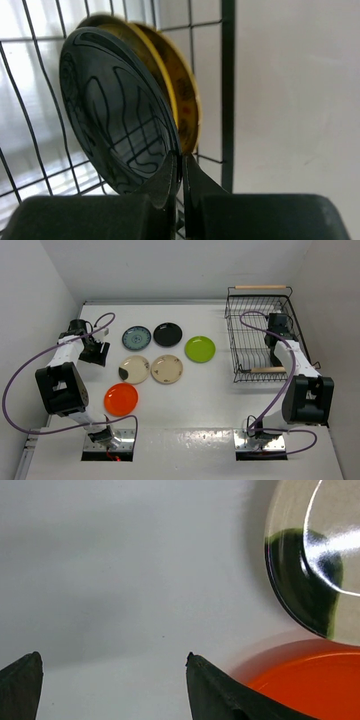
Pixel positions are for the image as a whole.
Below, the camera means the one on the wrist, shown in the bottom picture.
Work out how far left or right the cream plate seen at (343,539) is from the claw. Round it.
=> Centering the tool tip on the cream plate seen at (343,539) calls for a sideways translation of 13 cm right.
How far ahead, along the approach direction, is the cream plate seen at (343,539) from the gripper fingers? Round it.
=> The forward offset of the cream plate seen at (343,539) from the gripper's fingertips along the gripper's pointing direction is 7 cm.
